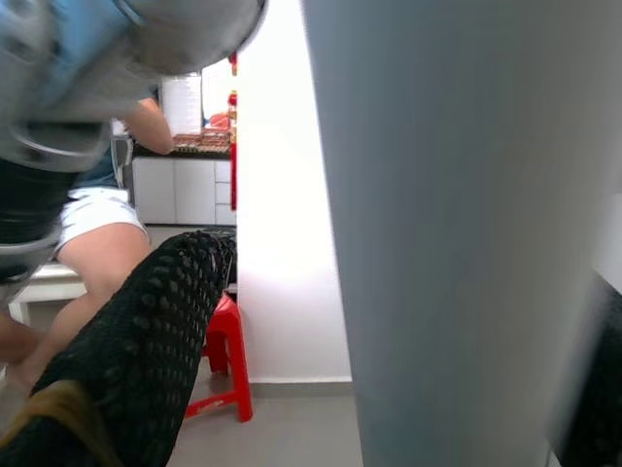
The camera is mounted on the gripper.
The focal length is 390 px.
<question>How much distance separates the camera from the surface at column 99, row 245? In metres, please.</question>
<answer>0.851 m</answer>
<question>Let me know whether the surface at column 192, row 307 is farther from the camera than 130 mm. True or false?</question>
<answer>false</answer>
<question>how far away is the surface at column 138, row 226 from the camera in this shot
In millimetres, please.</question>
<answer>891 mm</answer>
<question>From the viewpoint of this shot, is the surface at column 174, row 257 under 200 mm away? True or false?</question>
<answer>true</answer>
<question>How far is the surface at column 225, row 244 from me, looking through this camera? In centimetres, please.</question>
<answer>9.1 cm</answer>
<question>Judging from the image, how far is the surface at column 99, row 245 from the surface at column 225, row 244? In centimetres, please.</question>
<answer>88.9 cm</answer>
